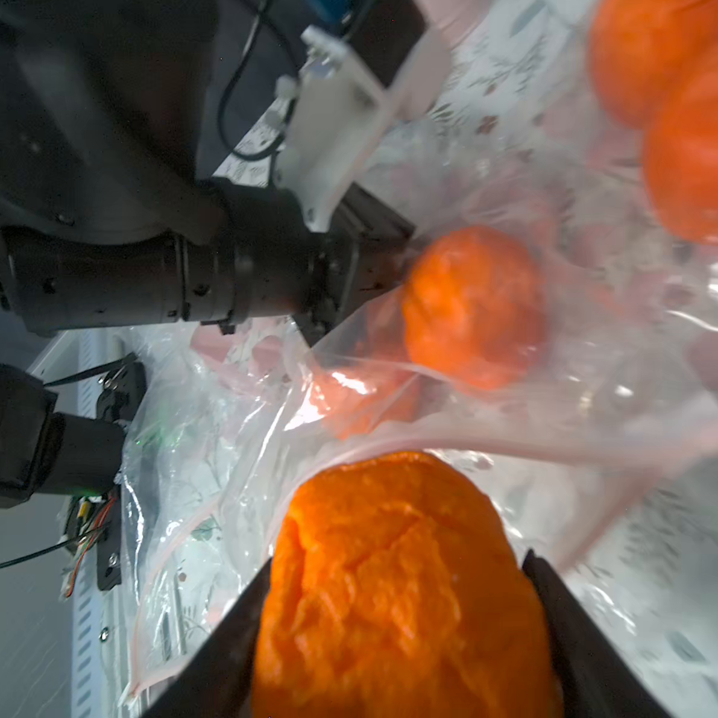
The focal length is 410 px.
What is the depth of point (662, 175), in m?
0.173
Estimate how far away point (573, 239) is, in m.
0.228
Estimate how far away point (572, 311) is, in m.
0.215
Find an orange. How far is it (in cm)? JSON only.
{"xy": [404, 626], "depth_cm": 6.4}
